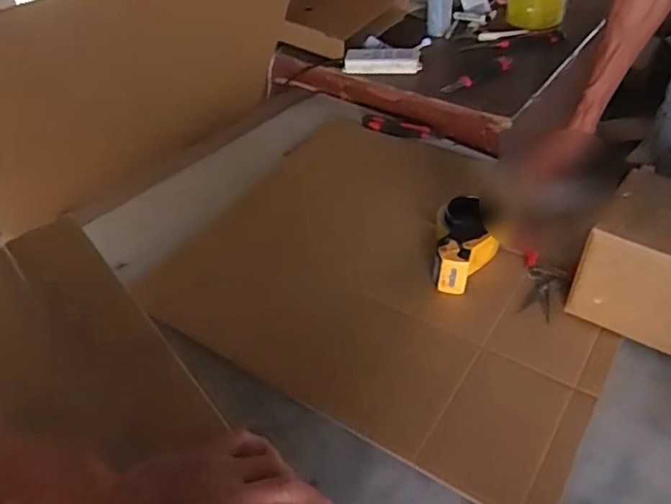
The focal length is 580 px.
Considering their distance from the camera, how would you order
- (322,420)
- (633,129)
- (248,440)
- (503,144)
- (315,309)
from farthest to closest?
(633,129) > (503,144) > (315,309) > (322,420) > (248,440)

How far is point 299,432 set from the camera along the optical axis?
687 millimetres

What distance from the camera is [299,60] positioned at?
1295mm

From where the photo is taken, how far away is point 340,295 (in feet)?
3.104

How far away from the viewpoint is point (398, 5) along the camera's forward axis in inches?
51.31

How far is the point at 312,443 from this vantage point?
0.678 m

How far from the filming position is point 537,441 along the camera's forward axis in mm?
674

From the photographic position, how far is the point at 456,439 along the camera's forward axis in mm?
675

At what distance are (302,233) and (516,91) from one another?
1.837 ft

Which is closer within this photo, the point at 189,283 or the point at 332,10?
the point at 189,283

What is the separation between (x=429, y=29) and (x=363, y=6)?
0.159m

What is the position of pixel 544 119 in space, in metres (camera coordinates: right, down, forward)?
(0.402, -0.254, 1.108)

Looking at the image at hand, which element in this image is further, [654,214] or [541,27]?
[541,27]

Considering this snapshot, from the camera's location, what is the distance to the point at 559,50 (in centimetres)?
120.3

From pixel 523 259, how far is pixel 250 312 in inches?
17.90

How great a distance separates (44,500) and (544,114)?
1052 millimetres

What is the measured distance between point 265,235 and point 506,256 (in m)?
0.426

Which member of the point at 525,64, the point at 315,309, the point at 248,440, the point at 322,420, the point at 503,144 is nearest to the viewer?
the point at 248,440

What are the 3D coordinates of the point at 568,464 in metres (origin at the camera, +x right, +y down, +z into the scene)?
(0.265, 0.242, 0.655)

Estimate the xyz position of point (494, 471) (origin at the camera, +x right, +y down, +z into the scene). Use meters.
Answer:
(0.180, 0.248, 0.650)

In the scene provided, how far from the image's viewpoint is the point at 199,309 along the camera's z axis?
99.2 centimetres

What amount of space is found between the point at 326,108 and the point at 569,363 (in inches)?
29.64
